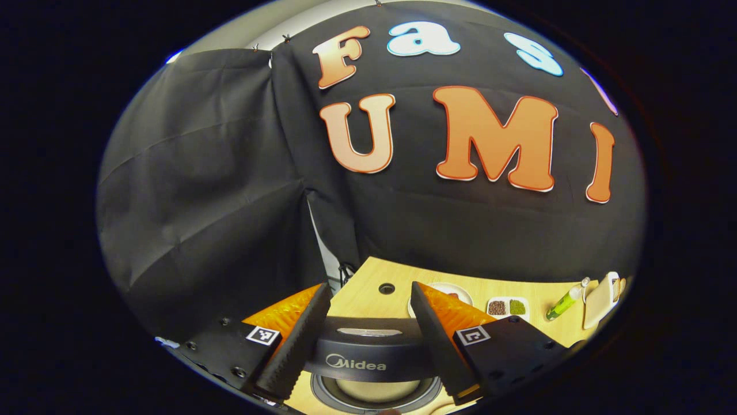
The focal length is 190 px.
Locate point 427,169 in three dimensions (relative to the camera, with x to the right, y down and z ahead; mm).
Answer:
(186, -151, 532)

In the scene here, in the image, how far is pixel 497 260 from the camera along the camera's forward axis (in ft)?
1.61

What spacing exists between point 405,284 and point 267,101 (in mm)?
1120

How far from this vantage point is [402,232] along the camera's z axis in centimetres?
70.4

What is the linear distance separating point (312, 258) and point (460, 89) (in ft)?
4.03

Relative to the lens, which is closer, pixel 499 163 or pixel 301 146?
pixel 499 163

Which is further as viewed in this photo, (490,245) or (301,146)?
(301,146)

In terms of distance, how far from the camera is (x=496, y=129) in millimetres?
348

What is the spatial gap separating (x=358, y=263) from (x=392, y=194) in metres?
0.69

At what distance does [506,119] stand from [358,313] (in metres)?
0.76

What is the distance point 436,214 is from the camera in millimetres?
580

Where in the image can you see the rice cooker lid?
(368,351)

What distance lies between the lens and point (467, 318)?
81 millimetres

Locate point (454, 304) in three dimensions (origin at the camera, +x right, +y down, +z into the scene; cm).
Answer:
(6.0, 7.2, 10.1)

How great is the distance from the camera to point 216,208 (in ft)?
1.67

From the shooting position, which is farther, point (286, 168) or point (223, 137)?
point (286, 168)

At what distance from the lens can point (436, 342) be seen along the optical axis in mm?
71

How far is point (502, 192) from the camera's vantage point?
413 millimetres
